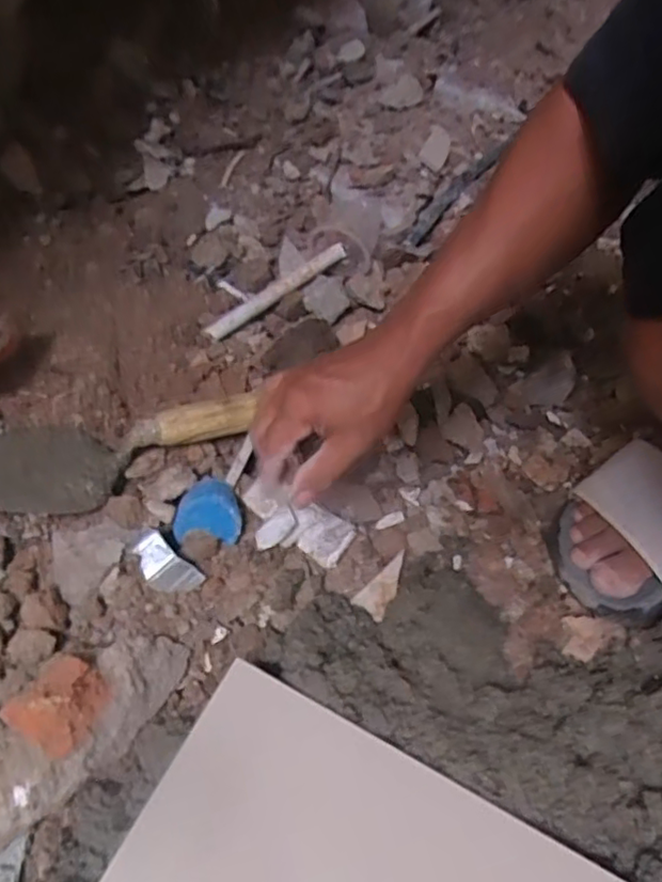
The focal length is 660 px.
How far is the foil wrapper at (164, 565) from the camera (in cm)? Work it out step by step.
Opposite edges: (140, 536), (195, 588)
True size ≈ 5.8 cm
Size in pixels = √((195 - 140)² + (588 - 536)²) = 76 px
Depth = focal length · true size / size in pixels = 660 · 5.8 / 76 = 50.4 cm
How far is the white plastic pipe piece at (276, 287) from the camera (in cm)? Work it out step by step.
Opposite edges: (209, 336), (343, 246)
True size ≈ 16.9 cm
Size in pixels = √((343 - 209)² + (336 - 246)²) = 161 px
Depth = focal length · true size / size in pixels = 660 · 16.9 / 161 = 69.3 cm
